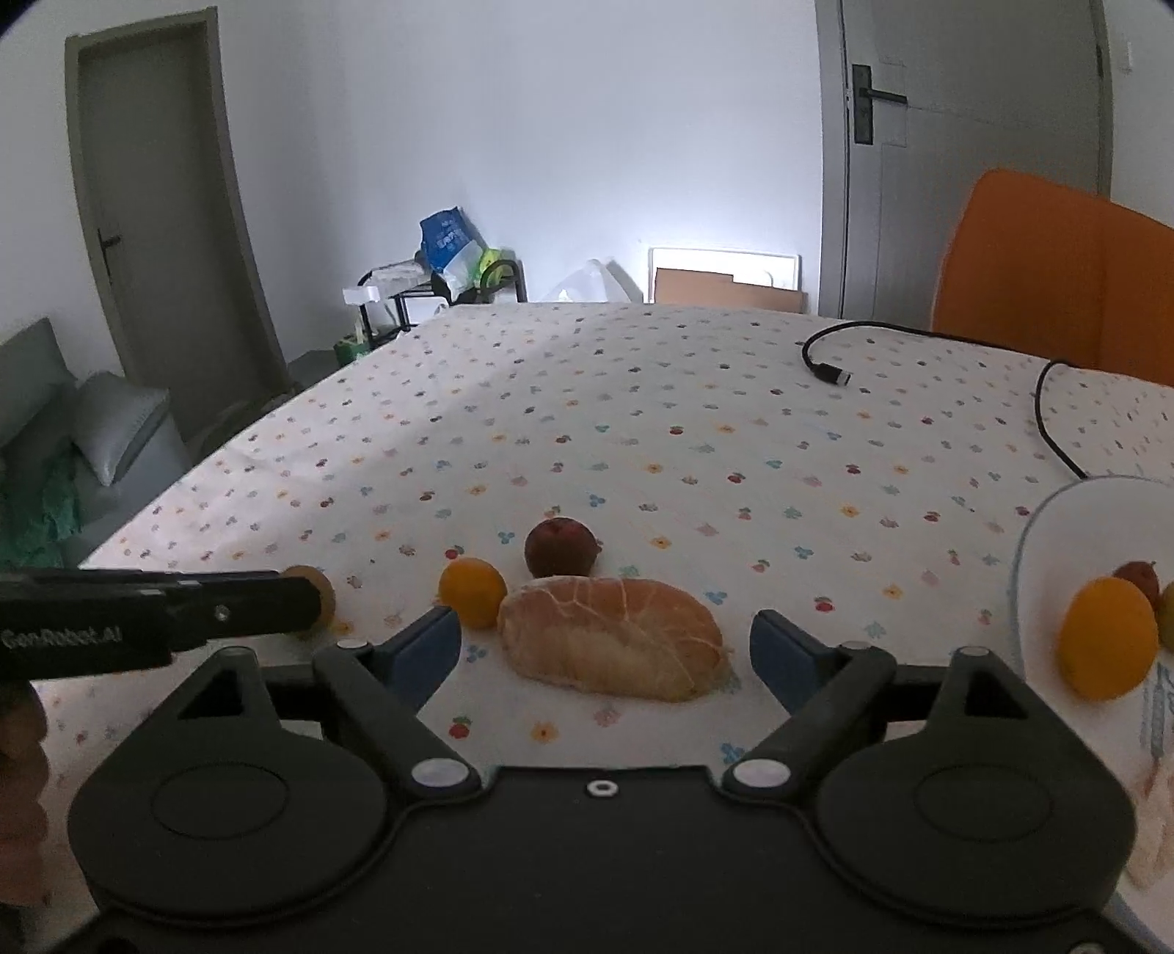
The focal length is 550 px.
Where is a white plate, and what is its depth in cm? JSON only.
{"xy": [1043, 529], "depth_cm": 14.1}
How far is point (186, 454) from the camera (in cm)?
123.2
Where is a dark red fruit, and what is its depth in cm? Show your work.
Pixel: (560, 547)
Edges: (524, 548), (601, 545)
Apparent size = √((601 − 524)² + (548 − 545)²) = 77 px
Physical size ≈ 2.8 cm
Distance = focal length × physical size ÷ apparent size = 550 × 2.8 ÷ 77 = 20.0 cm
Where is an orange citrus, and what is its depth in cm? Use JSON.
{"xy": [472, 591], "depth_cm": 17.7}
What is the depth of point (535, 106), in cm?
144.4
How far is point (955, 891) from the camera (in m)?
0.032
